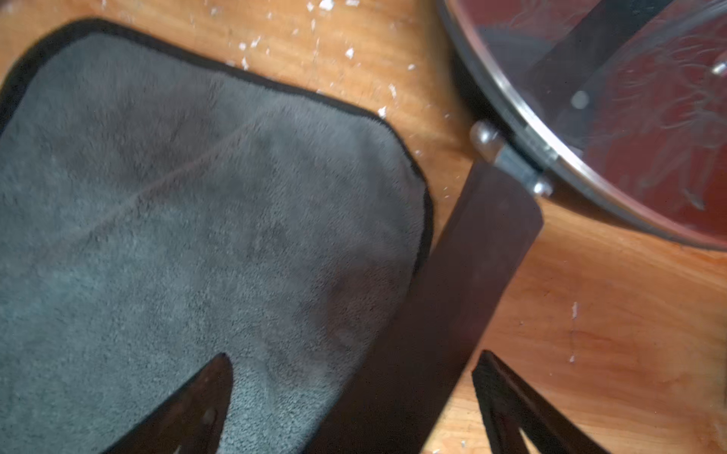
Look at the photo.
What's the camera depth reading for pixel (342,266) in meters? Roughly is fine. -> 0.17 meters
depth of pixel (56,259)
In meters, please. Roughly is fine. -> 0.15 meters
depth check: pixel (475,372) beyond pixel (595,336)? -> no
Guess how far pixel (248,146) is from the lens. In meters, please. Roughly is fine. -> 0.18 meters
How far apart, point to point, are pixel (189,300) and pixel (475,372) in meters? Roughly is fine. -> 0.16 meters
